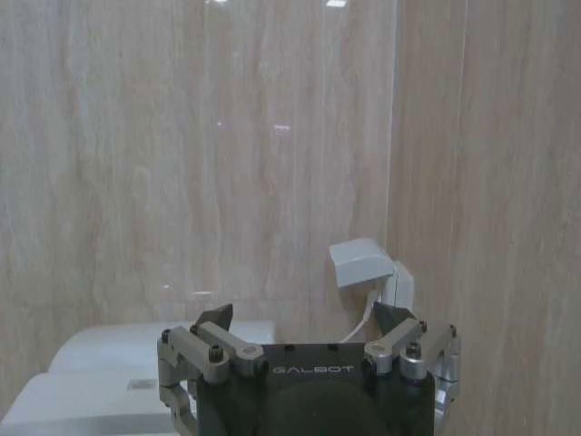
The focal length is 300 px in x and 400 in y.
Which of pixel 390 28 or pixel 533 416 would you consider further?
pixel 390 28

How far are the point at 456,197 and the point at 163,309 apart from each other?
644 mm

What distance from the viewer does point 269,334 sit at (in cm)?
59.2

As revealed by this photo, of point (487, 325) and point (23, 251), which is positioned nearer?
point (487, 325)

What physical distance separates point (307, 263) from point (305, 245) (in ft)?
0.11

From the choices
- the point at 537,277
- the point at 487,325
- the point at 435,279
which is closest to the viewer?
the point at 537,277

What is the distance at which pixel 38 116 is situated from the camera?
64.1cm

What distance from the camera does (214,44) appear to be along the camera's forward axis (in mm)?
639

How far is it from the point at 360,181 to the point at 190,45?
0.44 meters

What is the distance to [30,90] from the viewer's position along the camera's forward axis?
25.01 inches

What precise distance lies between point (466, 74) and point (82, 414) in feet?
2.27

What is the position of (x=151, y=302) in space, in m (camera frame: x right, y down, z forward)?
(-0.337, 0.146, 0.703)

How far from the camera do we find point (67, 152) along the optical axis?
651mm

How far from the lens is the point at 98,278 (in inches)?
27.12

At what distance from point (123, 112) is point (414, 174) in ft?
2.06

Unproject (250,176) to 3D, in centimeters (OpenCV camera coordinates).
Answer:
(-9.7, -7.7, 67.8)

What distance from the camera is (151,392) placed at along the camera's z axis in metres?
0.46

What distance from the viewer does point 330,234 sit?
707 mm

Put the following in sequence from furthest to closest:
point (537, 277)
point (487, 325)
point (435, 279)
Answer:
point (435, 279), point (487, 325), point (537, 277)

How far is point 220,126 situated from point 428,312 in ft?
1.68

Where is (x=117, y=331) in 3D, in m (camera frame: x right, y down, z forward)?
(-0.365, 0.173, 0.613)

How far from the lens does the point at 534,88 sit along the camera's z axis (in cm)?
33.6
